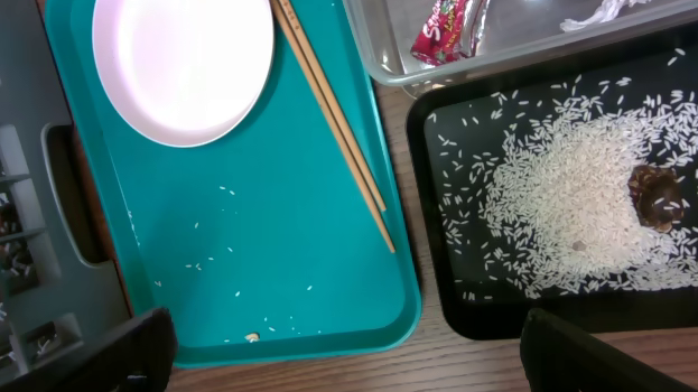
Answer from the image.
Query: Find a black tray. Give the pixel, then the depth in inches. Don't guess: give "n/a" if it isn't shown.
Result: <433, 218>, 11.8 inches
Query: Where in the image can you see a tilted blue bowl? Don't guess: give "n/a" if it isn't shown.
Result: n/a
Query: Locate the pink-white plate with one point. Don't guess: give "n/a" if it isn't shown.
Result: <183, 62>
Query: Which of these is closer to the viewer: the spot at <250, 362> or the spot at <675, 254>?
Result: the spot at <675, 254>
Query: From where this photo was taken, how far away is the teal tray seen at <316, 287>? Don't guess: give "n/a" if it isn't shown.
Result: 13.3 inches
Query: What's the range from the camera to the spot at <683, 355>?
Result: 10.4 inches
